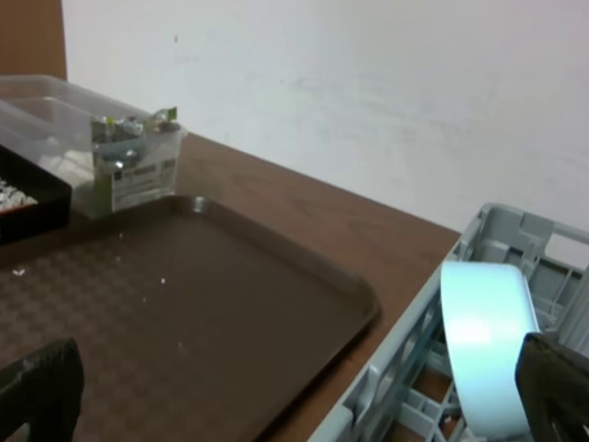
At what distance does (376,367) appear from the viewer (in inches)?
8.46

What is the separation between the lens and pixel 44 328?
1.086ft

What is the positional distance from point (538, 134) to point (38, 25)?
38.87 inches

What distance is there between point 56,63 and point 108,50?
6.61 inches

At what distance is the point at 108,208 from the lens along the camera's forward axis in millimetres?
476

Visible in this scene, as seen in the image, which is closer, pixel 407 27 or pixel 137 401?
pixel 137 401

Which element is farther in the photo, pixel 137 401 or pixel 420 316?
pixel 137 401

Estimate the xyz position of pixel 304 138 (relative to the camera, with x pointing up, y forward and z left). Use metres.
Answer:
(0.137, 0.699, -0.018)

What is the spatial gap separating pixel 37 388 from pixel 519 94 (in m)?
0.581

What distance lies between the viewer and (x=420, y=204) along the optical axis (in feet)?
2.062

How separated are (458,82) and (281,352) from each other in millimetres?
422

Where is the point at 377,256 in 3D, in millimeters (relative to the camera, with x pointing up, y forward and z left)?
(-44, 517, -103)

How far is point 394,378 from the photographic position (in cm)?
25.6

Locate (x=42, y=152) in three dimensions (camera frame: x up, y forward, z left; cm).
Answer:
(7.9, 48.7, 28.9)

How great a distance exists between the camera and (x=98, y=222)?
1.507ft

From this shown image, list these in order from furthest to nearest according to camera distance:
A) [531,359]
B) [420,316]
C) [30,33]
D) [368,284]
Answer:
[30,33] > [368,284] > [420,316] > [531,359]

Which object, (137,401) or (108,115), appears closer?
(137,401)

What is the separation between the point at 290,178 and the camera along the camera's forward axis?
0.693 m

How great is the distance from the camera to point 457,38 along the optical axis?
1.754 ft

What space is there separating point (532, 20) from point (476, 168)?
188 millimetres

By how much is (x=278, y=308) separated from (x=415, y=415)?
151 mm

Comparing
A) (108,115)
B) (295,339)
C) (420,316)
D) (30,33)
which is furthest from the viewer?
(30,33)

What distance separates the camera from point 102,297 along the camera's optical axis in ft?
1.226
